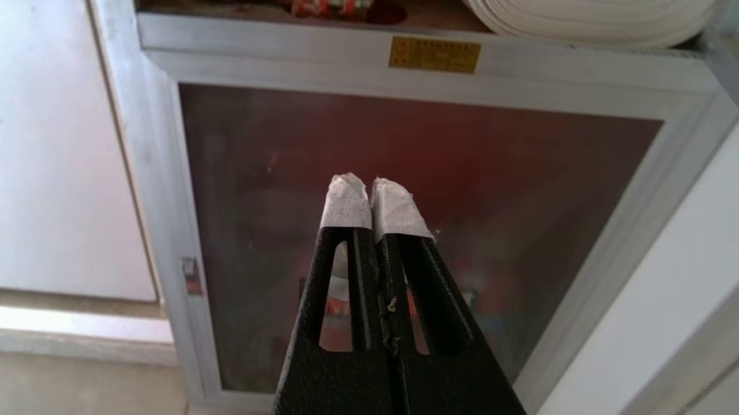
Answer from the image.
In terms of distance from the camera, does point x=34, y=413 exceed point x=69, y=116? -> yes
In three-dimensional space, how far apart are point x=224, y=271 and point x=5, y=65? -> 48.7 centimetres
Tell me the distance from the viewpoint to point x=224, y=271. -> 77.7 centimetres
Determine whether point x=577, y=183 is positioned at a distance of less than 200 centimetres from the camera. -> yes
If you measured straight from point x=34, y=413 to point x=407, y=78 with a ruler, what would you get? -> 117.4 centimetres
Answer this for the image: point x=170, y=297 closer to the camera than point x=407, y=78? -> no
